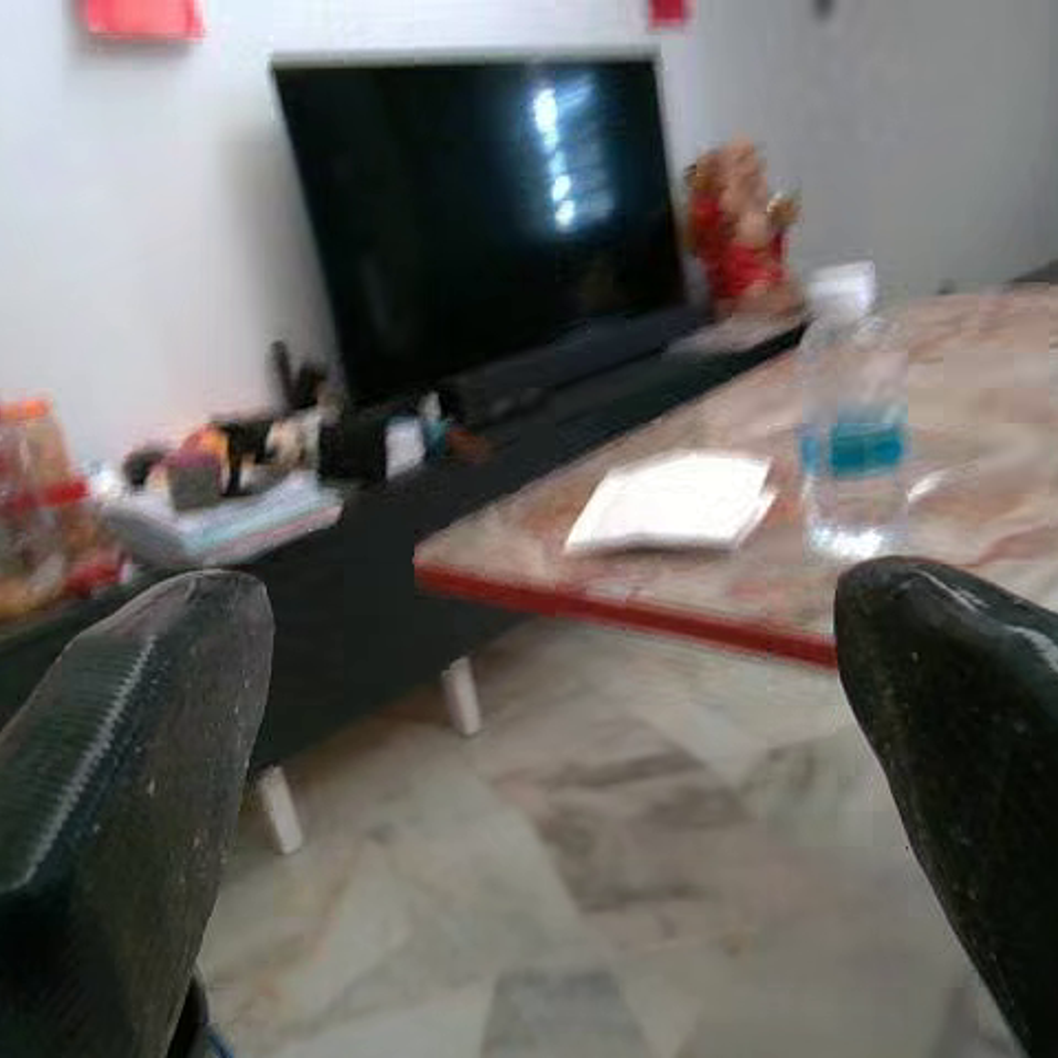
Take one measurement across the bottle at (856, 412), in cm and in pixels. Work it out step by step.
Physical size ~ 4.9 cm
Edges: (803, 412), (904, 412)
Size in the image = 904 - 803 = 101 px
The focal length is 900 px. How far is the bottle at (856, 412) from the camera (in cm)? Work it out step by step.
Distance = focal length * physical size / size in the image = 900 * 4.9 / 101 = 43.7 cm
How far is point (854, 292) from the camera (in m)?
0.421
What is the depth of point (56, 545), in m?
1.124
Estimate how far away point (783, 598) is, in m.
0.422
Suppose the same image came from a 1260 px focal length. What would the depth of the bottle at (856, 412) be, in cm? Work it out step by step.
Distance = focal length * physical size / size in the image = 1260 * 4.9 / 101 = 61.1 cm
